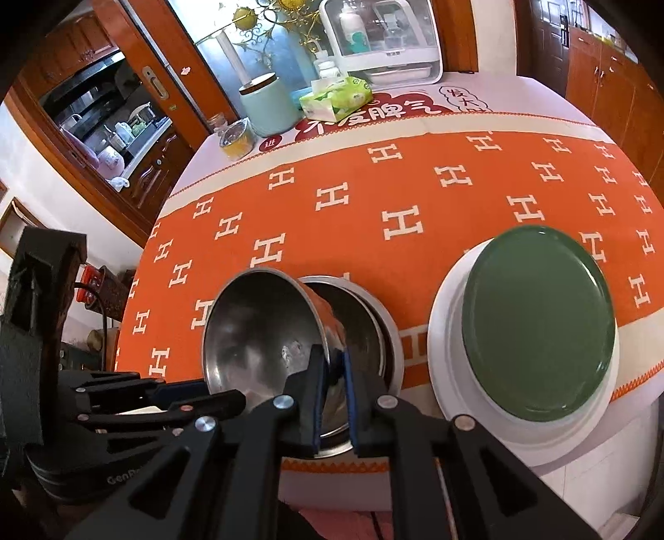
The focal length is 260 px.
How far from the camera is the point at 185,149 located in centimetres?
146.3

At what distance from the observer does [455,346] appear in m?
0.195

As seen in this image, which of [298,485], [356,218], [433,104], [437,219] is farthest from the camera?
[433,104]

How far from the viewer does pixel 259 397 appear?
153 mm

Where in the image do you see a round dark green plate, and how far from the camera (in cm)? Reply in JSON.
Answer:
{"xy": [540, 324], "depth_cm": 15.9}

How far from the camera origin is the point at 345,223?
12.20 inches

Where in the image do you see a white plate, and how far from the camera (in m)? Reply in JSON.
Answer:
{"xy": [446, 353], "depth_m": 0.194}

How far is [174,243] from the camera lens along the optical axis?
416mm

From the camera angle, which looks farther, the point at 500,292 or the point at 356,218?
the point at 356,218

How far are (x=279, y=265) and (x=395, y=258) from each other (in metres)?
0.140

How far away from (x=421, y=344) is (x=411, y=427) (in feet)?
0.538

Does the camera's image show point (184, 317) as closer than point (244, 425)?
No

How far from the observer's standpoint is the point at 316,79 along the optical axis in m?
0.568

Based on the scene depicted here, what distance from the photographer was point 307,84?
589 mm

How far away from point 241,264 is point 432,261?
0.242 meters

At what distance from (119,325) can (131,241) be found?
483 mm

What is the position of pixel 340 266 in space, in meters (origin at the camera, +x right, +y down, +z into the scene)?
(0.008, -0.021, 0.283)

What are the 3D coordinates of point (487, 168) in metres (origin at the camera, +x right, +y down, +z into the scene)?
(0.224, -0.170, 0.289)

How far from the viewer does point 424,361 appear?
0.211 metres
